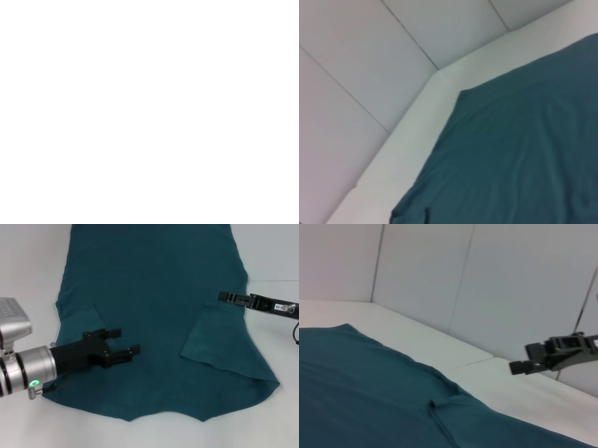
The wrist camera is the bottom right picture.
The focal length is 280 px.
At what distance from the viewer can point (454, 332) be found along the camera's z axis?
99.3 cm

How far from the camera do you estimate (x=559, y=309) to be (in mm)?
797

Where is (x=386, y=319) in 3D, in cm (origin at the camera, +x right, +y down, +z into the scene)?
(-20.4, -6.4, 98.4)

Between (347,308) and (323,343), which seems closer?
(323,343)

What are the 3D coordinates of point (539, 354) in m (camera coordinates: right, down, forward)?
(0.159, 0.027, 0.482)

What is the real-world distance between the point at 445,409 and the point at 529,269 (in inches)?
21.43

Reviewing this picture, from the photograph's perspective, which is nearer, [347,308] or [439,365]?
[439,365]

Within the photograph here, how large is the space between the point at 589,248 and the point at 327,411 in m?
0.723

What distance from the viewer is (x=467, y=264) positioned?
37.20 inches

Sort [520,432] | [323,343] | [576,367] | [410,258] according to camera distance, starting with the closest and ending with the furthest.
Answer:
[520,432] → [323,343] → [576,367] → [410,258]

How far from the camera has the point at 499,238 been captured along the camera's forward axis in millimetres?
876

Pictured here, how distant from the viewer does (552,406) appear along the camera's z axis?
2.025 ft

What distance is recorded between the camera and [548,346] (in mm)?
477

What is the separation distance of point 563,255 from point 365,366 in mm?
596

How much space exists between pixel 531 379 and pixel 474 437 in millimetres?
393

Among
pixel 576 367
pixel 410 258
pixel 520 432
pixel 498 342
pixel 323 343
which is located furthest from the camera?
pixel 410 258

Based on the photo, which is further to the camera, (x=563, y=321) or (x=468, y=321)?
(x=468, y=321)

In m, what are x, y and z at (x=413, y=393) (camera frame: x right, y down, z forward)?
(-0.057, 0.099, 0.504)

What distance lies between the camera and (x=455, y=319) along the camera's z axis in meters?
0.987

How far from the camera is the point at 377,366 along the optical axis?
0.580m

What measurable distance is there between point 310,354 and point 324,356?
2.5cm

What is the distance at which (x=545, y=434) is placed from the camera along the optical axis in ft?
1.448

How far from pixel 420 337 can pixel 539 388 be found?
374 millimetres
